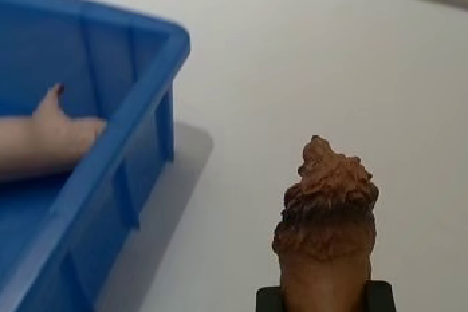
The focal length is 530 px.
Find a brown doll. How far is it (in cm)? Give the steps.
Pixel: (325, 249)
Opposite edges: (280, 271), (368, 280)
Span in pixels = sqrt((368 - 280)^2 + (280 - 271)^2) = 88 px
Real span ≈ 2.8 cm
Depth = focal length * real span / span in pixels = 530 * 2.8 / 88 = 16.9 cm
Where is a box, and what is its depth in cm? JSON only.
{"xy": [138, 133], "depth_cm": 21.1}
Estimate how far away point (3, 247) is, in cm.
23.8
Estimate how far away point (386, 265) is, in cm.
26.2
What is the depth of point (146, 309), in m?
0.23
